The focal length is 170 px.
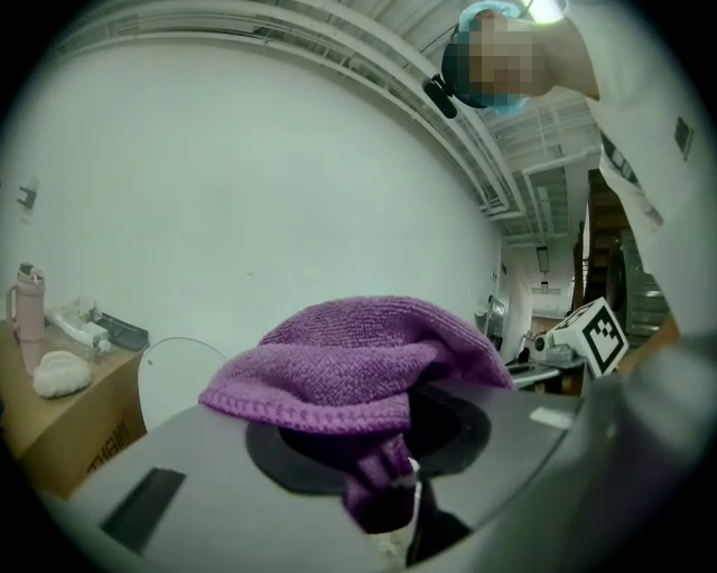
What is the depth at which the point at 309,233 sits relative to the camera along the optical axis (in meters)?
0.767

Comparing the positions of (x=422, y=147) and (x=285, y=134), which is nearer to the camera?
(x=285, y=134)

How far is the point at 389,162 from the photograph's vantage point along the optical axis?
39.89 inches

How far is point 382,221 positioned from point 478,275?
147.7 centimetres

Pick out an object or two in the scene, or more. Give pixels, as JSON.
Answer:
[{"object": "purple knitted cloth", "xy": [359, 358]}]

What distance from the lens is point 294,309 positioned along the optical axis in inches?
29.05

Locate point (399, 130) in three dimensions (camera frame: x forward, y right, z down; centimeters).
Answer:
(106.9, 32.5, -125.7)

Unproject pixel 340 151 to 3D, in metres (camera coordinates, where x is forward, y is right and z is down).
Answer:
(0.826, -0.111, -0.772)

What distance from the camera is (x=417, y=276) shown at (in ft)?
3.776

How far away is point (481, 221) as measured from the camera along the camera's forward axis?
5.895 ft

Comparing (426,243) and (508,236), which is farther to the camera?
(508,236)

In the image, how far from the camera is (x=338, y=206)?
0.837 m

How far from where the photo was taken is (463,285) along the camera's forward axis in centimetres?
151.5

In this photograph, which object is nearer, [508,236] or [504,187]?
[504,187]

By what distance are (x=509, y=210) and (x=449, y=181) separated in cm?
105.4

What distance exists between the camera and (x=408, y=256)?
3.617 ft

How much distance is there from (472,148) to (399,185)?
2.887 feet

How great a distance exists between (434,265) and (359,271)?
68.2 centimetres
